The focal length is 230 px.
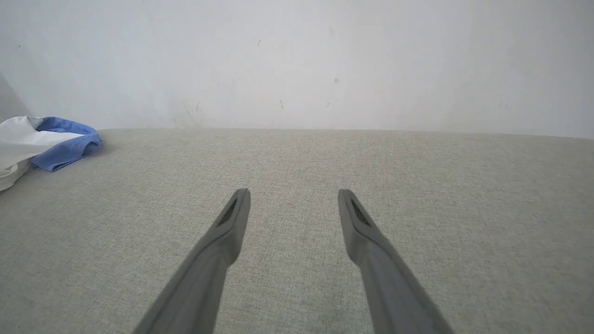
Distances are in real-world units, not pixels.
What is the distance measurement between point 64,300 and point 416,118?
1.819 ft

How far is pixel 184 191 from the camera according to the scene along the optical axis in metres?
0.244

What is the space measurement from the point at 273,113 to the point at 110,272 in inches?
17.24

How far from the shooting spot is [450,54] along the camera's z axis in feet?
1.261

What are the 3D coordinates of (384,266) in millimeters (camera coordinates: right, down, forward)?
(28, 31, 70)

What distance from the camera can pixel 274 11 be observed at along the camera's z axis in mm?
415

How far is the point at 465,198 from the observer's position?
0.660ft

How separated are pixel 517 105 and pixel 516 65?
76mm

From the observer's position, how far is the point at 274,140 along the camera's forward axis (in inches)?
13.35

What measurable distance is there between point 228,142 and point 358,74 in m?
0.283

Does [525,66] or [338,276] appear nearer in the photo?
[338,276]

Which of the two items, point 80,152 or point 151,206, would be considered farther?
point 80,152

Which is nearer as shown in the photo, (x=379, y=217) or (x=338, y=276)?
(x=338, y=276)

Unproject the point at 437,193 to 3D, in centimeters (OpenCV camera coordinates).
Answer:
(13.2, 2.5, 20.9)

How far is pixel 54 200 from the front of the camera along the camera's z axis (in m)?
0.260

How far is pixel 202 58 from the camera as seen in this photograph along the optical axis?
1.666 ft

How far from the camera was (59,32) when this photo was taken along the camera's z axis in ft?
1.839

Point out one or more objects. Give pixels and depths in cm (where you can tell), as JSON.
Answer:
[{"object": "pale wall", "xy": [297, 60], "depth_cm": 45.8}, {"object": "garment", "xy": [46, 143]}]
